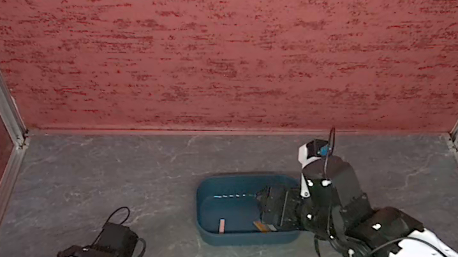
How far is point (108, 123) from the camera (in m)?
1.241
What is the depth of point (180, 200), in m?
1.104
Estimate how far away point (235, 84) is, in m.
1.139
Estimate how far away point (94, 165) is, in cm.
116.7
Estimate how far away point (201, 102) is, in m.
1.184
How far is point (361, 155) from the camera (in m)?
1.187
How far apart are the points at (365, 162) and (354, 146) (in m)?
0.062
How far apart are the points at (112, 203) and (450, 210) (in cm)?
79.8
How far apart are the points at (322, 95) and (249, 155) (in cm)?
23.7
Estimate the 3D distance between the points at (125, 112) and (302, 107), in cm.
46.2
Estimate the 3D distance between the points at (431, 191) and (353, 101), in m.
0.291
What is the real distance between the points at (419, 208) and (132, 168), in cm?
70.4
